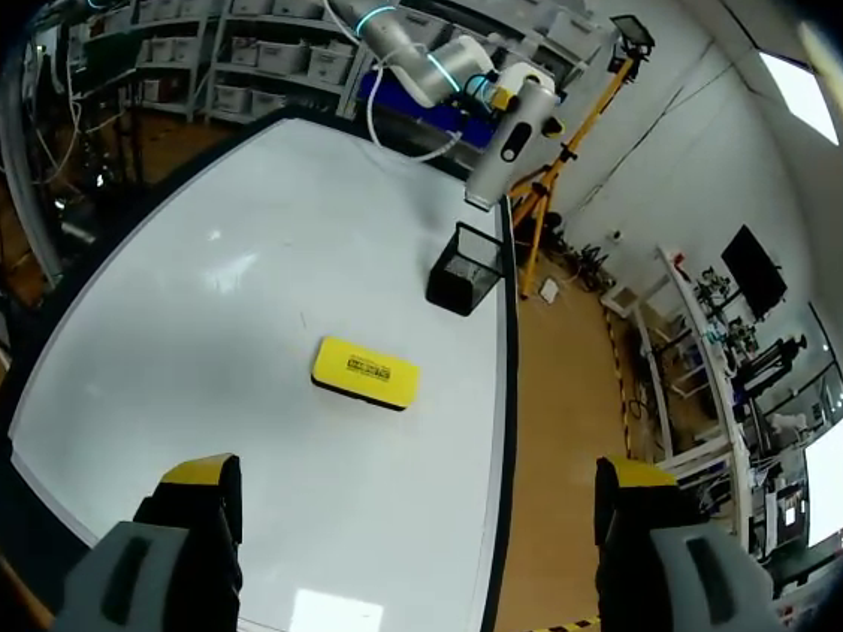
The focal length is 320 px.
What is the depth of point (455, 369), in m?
0.397
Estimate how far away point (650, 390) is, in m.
1.995
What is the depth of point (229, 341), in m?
0.299
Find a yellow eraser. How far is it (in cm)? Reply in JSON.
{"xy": [349, 369], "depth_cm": 31.6}
